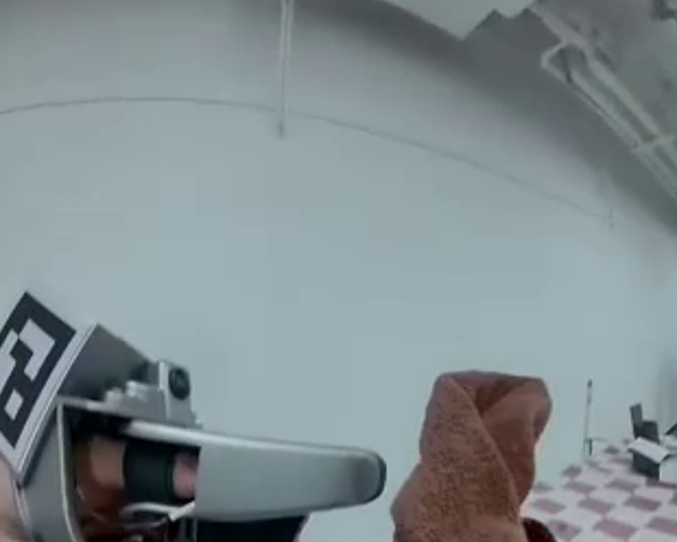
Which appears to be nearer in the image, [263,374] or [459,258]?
[263,374]

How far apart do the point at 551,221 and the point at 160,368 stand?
206.8 centimetres

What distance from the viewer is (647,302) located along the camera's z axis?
2.09 m

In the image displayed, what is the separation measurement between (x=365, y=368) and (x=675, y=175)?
3.27 m

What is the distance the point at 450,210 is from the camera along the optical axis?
1.46 metres

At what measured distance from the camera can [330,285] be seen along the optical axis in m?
1.18

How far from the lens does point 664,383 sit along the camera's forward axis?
6.497ft

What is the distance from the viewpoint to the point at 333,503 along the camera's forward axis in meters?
0.11

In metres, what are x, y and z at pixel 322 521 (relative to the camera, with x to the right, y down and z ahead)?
(-0.108, 0.839, 0.948)

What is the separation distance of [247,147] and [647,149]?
8.890 ft

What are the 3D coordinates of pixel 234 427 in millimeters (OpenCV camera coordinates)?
(-340, 453, 959)

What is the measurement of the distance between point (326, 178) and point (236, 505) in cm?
125.4

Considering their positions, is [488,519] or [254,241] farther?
[254,241]

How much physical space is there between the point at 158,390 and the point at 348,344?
1.00 m

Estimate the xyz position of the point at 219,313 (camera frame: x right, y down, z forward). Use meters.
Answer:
(-0.368, 0.118, 1.046)

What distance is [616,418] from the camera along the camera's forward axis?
159.9 cm

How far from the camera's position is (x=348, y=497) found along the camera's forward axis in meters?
0.12

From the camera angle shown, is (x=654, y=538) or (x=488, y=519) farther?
(x=654, y=538)

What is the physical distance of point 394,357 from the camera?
1.18 metres

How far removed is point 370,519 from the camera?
0.99 meters

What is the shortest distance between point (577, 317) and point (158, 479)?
213.2 cm

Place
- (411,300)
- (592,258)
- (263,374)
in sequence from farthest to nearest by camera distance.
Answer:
(592,258), (411,300), (263,374)

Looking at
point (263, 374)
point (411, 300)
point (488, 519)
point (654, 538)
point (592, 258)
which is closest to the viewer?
point (488, 519)
